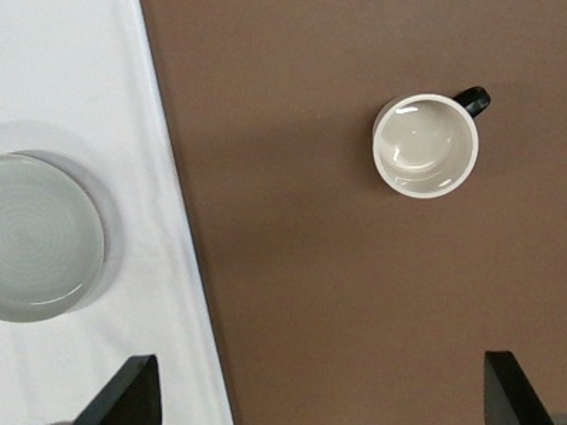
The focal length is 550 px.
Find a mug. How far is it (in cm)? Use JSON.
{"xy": [424, 147], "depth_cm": 57.7}
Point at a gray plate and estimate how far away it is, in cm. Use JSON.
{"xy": [14, 233], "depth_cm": 57.5}
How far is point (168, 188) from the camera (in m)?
0.57
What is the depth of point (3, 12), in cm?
53.9
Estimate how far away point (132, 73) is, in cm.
55.2
